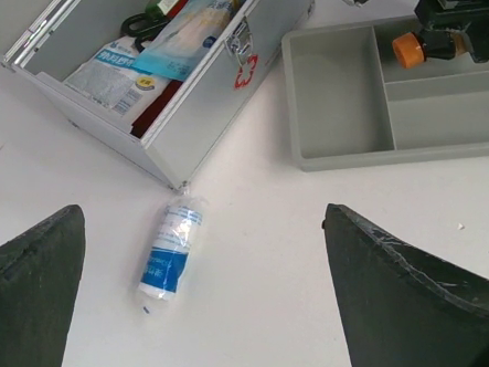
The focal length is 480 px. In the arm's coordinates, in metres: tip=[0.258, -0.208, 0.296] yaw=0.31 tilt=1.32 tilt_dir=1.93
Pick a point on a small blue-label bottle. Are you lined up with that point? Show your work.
Small blue-label bottle: pixel (172, 251)
Going straight down, the gripper lands at: (283, 318)
Gap right in the image ≈ -0.088 m
Gap up in the image ≈ 0.056 m
Image right, in the arm's axes = (cos(yaw), sin(yaw)) = (cos(0.31), sin(0.31)) = (0.952, 0.305)
Image up, in the arm's axes = (-sin(yaw), cos(yaw)) = (-0.305, 0.952)
Move = gap right · image right + gap up · image up = -0.088 · (0.952, 0.305) + 0.056 · (-0.305, 0.952) = (-0.101, 0.026) m
Goal = tip + move = (0.258, -0.208) + (-0.101, 0.026) = (0.157, -0.182) m
Distance to move = √((-0.101)² + 0.026²) = 0.104 m
Lined up (within 0.02 m)? 0.104 ≥ 0.02, so no
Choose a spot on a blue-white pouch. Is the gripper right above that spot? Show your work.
Blue-white pouch: pixel (199, 18)
Going straight down, the gripper lands at: (283, 318)
Gap right in the image ≈ -0.057 m
Gap up in the image ≈ 0.281 m
Image right, in the arm's axes = (cos(yaw), sin(yaw)) = (cos(0.31), sin(0.31)) = (0.952, 0.305)
Image up, in the arm's axes = (-sin(yaw), cos(yaw)) = (-0.305, 0.952)
Move = gap right · image right + gap up · image up = -0.057 · (0.952, 0.305) + 0.281 · (-0.305, 0.952) = (-0.140, 0.250) m
Goal = tip + move = (0.258, -0.208) + (-0.140, 0.250) = (0.118, 0.042) m
Distance to move = √((-0.140)² + 0.250²) = 0.287 m
Lined up (within 0.02 m)? 0.287 ≥ 0.02, so no
